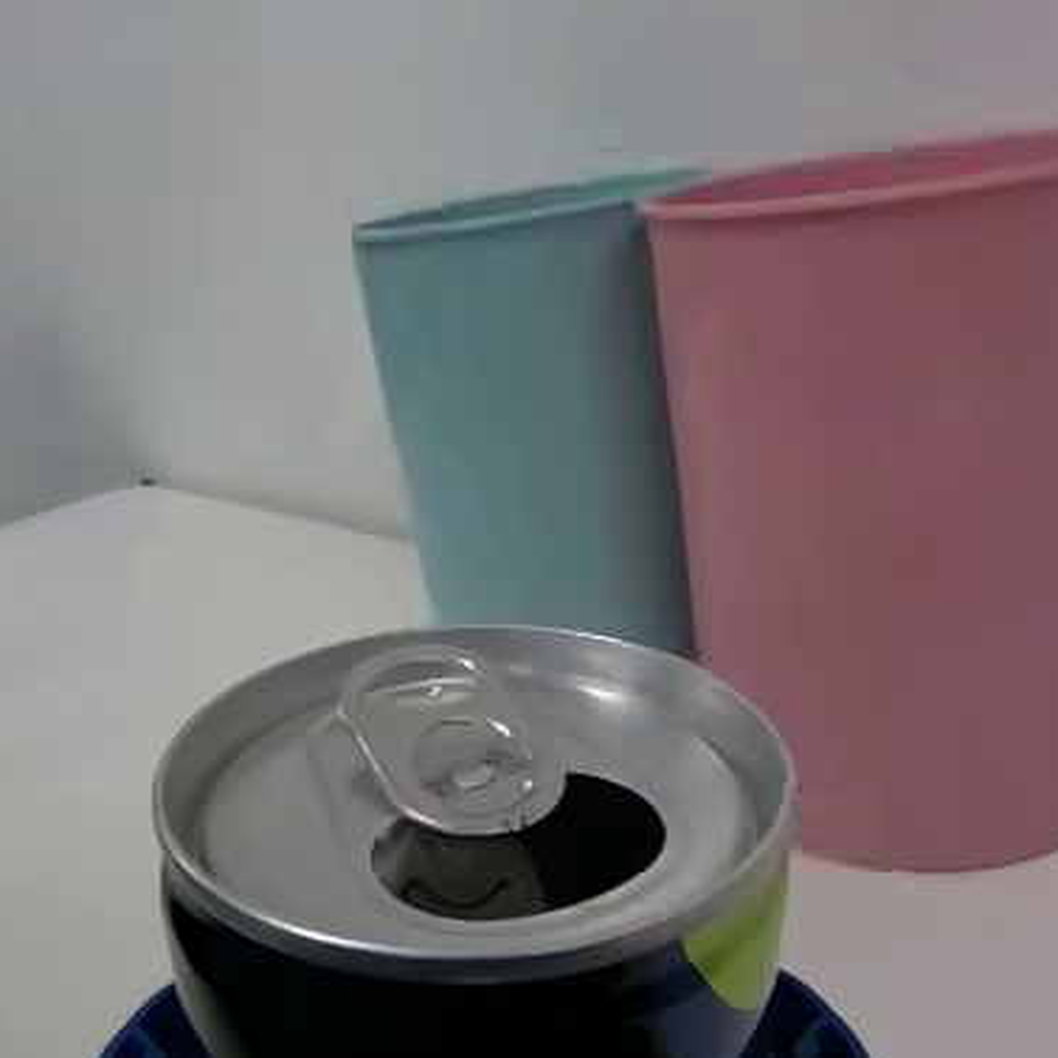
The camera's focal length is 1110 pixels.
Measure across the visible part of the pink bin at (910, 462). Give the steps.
Physical span ≈ 26.2 cm
Edges: (900, 149), (988, 862)
Span in the image = √((988 - 900)² + (862 - 149)²) = 718 px
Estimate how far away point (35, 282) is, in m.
1.047
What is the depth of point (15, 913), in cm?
43.5
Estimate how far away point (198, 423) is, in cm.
92.4
